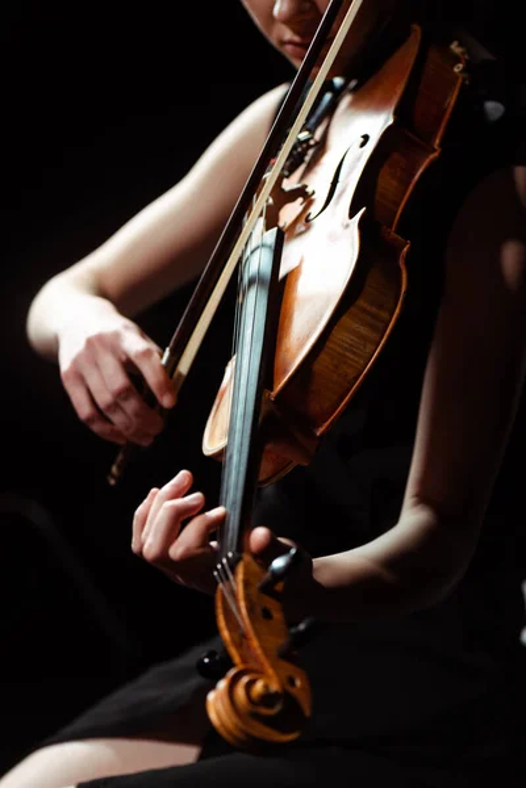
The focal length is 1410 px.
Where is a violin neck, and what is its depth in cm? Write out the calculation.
Position in the image: (250, 388)
Opposite edges: (229, 561), (268, 230)
Size in the image = sqrt((268 - 229)^2 + (561 - 230)^2) = 333 px
True size ≈ 21.0 cm
Depth = focal length * true size / size in the image = 1410 * 21.0 / 333 = 88.9 cm
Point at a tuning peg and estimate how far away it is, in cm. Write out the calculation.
Position in the image: (280, 569)
Opposite edges: (259, 590), (299, 548)
Size in the image = sqrt((299 - 259)^2 + (590 - 548)^2) = 58 px
True size ≈ 3.1 cm
Depth = focal length * true size / size in the image = 1410 * 3.1 / 58 = 75.4 cm
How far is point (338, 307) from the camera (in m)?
0.872
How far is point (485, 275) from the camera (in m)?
1.012
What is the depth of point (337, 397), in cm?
87.0
